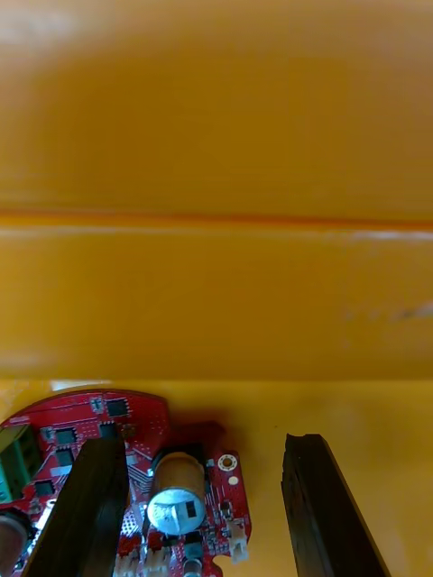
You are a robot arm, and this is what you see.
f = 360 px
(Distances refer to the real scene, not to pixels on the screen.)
Quick check: how far is pixel 287,574 from pixel 253,44?
7 inches
I'm trying to tell which is farther from the camera, pixel 228,292 or pixel 287,574.
pixel 287,574
what is distance of pixel 419,474 to the camera
5 inches
